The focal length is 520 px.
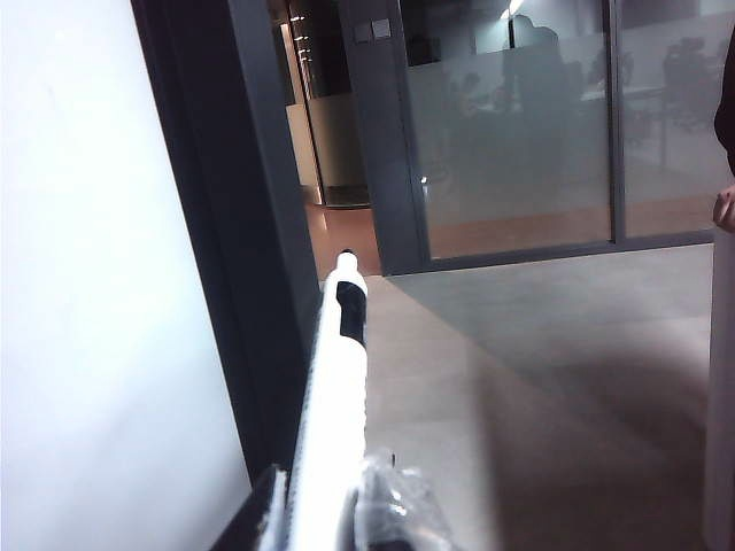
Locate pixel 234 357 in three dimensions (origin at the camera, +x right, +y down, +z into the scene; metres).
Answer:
(-0.052, 0.031, 0.195)

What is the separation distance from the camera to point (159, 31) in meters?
0.16

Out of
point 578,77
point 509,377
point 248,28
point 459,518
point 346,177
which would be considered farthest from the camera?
point 346,177

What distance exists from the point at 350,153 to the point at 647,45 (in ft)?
5.16

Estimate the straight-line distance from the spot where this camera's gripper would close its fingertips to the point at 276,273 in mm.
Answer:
88

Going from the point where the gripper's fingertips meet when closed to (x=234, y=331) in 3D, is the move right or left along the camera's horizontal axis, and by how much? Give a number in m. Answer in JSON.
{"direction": "left", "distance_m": 0.042}

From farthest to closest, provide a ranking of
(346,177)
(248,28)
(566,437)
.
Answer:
(346,177), (566,437), (248,28)

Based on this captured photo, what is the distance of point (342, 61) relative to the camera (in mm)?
2812

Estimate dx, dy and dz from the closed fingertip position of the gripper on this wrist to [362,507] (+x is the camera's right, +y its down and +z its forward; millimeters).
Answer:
(7, 0, -14)

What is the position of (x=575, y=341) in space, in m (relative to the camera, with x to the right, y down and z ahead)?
(0.768, 0.258, 1.995)

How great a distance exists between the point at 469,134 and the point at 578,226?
2.514 feet

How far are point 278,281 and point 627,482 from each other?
1.41m

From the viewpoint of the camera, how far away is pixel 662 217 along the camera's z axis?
9.014 feet

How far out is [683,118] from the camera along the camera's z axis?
2.59m

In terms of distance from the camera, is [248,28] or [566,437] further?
[566,437]

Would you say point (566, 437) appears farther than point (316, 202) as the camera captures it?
No

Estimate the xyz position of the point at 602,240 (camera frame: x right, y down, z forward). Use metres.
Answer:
(1.225, -0.179, 2.815)

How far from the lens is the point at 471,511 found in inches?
50.53

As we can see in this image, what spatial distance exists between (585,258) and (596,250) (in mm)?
78

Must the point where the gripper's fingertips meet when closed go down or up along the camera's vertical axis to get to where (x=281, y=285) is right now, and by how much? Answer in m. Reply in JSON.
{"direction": "up", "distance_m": 0.033}

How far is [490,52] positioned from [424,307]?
4.239 ft

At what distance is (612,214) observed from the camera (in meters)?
2.76

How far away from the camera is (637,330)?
2.00 m

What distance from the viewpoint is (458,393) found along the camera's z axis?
5.811ft

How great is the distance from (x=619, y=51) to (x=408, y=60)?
101.2 cm

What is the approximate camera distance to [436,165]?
2.76 metres
